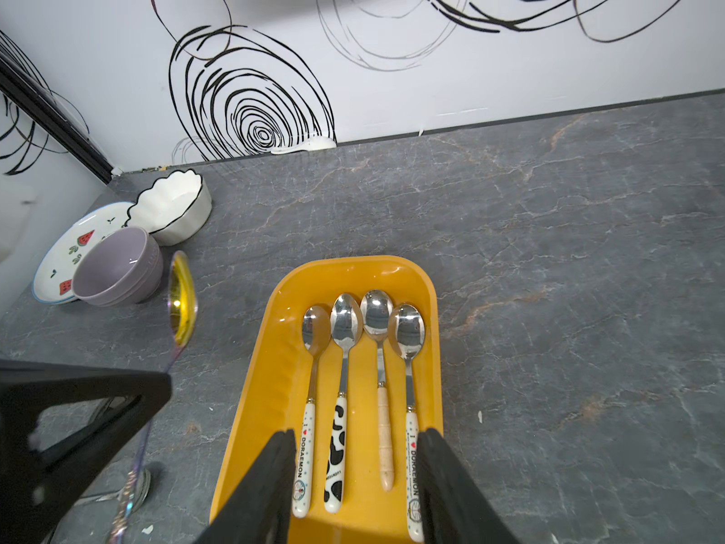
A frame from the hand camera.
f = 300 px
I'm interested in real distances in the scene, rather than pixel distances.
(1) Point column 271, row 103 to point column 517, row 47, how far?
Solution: 39 centimetres
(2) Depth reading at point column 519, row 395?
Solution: 27 centimetres
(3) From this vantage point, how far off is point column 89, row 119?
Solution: 63 centimetres
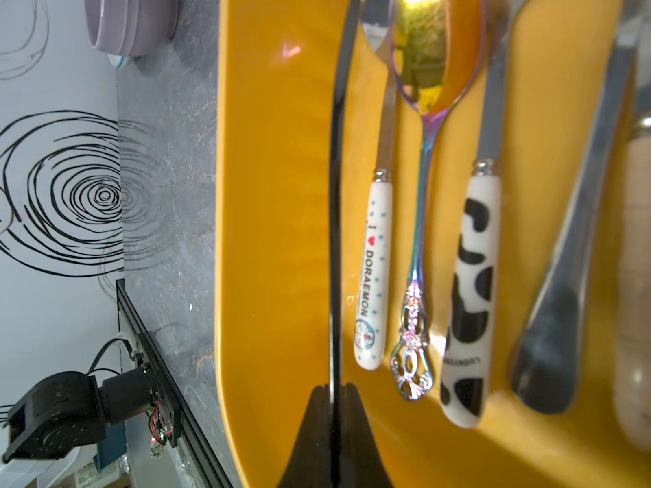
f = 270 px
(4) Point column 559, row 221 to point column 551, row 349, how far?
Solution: 4 centimetres
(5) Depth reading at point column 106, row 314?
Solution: 66 centimetres
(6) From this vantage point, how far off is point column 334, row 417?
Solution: 8 centimetres
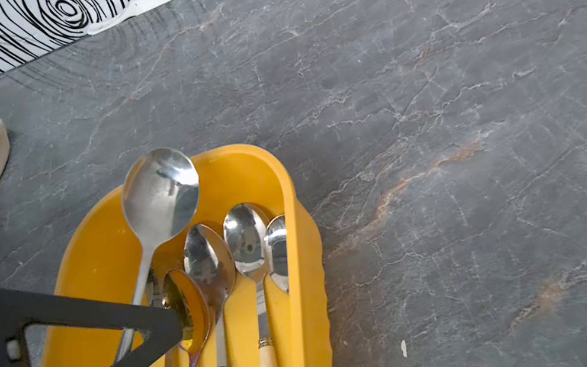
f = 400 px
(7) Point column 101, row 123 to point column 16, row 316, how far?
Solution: 32 centimetres
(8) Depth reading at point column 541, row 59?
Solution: 25 centimetres
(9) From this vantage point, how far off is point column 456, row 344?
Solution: 20 centimetres
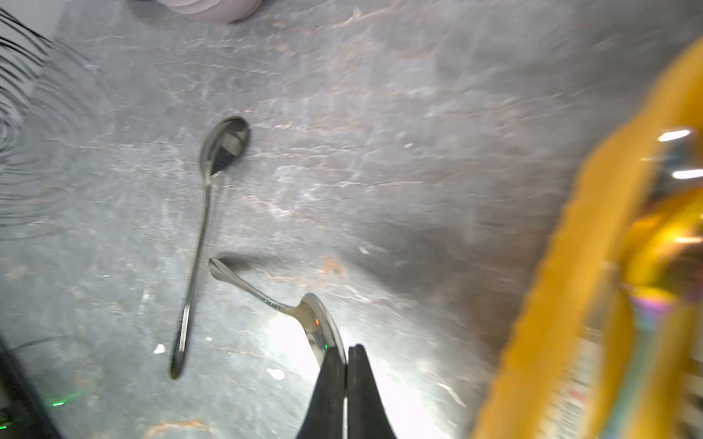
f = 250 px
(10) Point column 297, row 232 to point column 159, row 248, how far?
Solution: 14 centimetres
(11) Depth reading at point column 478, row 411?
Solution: 14 centimetres
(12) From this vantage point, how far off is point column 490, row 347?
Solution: 14 centimetres
